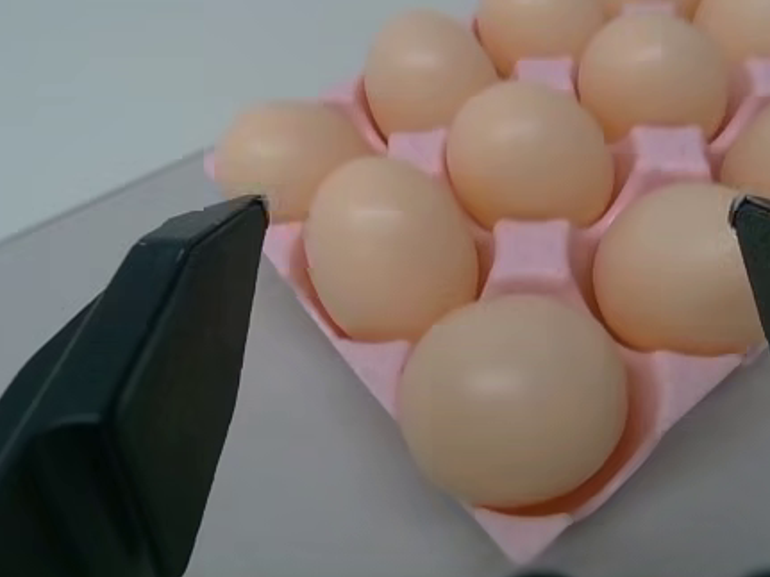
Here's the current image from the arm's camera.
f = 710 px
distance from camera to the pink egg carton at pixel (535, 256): 155 mm
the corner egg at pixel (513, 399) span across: 42 mm
